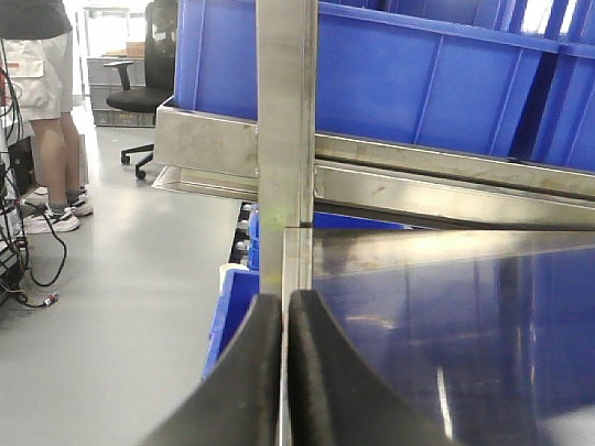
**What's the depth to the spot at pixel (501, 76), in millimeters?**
681 millimeters

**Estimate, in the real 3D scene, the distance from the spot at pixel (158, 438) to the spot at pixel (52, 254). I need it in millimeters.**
2461 millimeters

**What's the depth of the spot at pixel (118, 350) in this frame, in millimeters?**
1684 millimeters

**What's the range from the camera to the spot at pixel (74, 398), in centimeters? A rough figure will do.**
148 centimeters

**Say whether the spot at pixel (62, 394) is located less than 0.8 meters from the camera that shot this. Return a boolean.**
false

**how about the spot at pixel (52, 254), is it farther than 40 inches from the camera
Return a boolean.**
true

